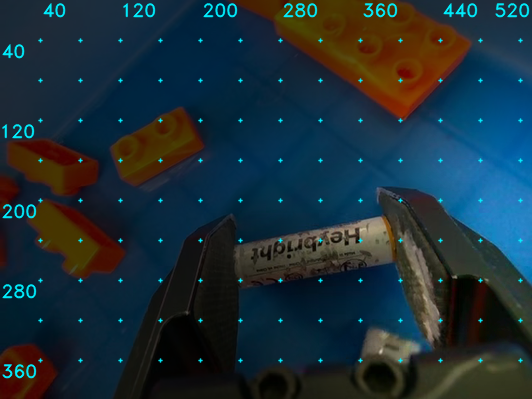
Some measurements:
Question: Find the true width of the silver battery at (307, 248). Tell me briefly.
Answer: About 13 millimetres across.

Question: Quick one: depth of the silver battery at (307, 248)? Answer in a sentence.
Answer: The silver battery at (307, 248) sits about 96 millimetres away.

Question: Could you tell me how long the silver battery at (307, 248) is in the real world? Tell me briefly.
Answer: About 46 millimetres, I think.

